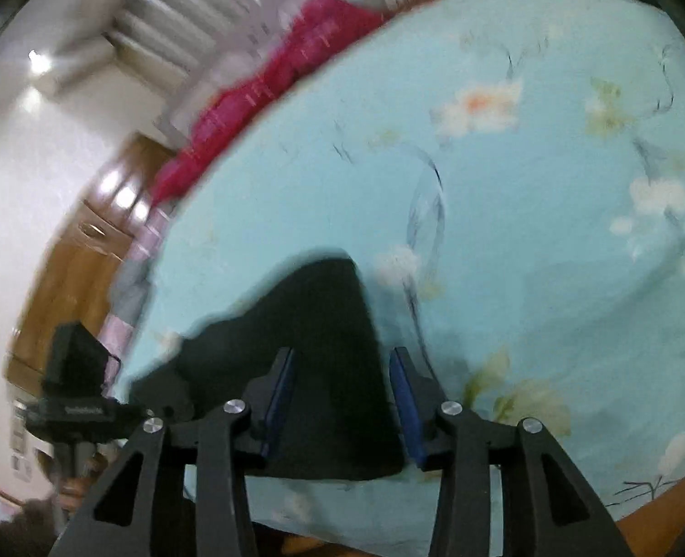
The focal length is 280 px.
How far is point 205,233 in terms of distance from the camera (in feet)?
1.90

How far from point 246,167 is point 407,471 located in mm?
664

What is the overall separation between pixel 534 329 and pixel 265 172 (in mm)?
501

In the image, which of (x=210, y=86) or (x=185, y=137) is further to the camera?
(x=185, y=137)

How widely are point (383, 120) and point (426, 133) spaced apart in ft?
0.31

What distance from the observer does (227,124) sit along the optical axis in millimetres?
908

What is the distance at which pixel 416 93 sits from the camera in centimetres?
29.3

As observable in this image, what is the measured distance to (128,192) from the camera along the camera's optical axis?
134.8cm

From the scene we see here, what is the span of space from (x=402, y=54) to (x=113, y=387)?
1.27 meters

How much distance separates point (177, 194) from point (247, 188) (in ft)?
2.91

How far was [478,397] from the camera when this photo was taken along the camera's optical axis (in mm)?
118

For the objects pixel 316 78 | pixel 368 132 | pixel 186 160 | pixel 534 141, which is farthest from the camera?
pixel 186 160

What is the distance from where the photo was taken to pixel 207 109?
4.600ft

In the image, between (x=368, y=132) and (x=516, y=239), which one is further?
(x=368, y=132)

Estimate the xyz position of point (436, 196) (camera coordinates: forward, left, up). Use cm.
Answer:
(19.6, -7.0, 6.1)

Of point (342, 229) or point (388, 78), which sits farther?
point (388, 78)

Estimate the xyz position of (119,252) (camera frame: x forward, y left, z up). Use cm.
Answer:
(115.7, 119.5, 14.9)

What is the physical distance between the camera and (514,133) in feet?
0.55

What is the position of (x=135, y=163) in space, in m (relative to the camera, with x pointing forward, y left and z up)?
(1.437, 1.435, 0.809)

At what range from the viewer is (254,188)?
48.6 cm

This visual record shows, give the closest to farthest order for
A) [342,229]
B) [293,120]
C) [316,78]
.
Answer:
[342,229] < [293,120] < [316,78]

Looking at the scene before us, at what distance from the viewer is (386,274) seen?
0.19 metres

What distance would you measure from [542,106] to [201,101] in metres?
2.04
